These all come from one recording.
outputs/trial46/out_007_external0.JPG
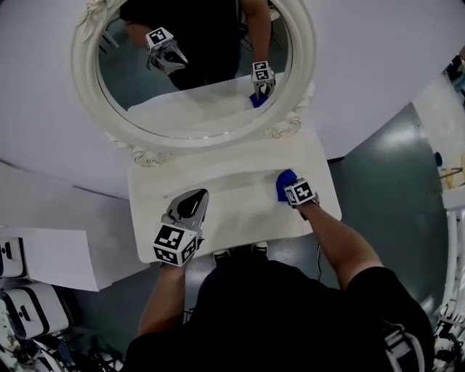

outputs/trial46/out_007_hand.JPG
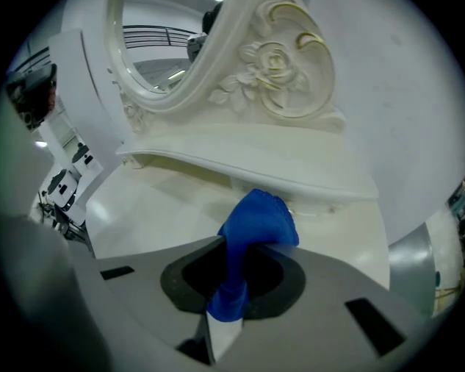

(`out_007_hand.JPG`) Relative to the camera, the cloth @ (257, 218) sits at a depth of 0.100 metres.
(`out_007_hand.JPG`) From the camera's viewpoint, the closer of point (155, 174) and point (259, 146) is point (259, 146).
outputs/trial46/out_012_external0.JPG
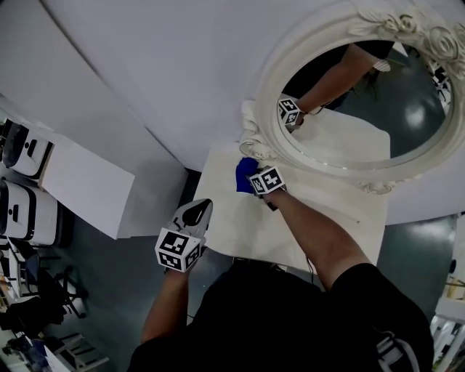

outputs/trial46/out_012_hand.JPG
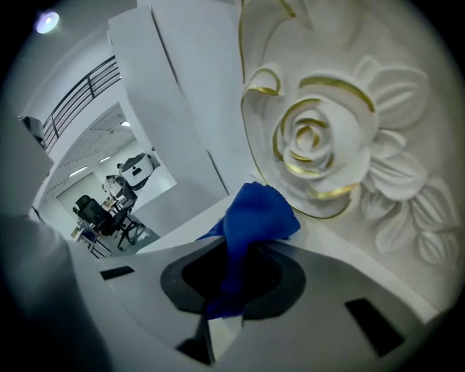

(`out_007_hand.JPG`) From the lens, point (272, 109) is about 0.158 metres away.
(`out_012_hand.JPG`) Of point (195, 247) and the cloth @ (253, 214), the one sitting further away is the cloth @ (253, 214).
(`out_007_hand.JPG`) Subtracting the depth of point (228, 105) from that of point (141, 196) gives 0.067 metres.
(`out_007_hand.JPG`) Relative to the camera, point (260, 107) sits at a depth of 0.165 metres.
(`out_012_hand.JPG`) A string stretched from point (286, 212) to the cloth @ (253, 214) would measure 0.034 metres.
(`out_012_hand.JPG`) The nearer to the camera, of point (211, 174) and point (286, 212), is point (286, 212).
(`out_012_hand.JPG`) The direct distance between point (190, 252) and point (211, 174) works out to 0.631 metres.
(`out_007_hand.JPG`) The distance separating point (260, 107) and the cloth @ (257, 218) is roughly 0.181 metres.
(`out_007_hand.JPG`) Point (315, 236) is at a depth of 0.130 metres.
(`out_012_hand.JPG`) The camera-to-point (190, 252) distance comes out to 0.069 metres.
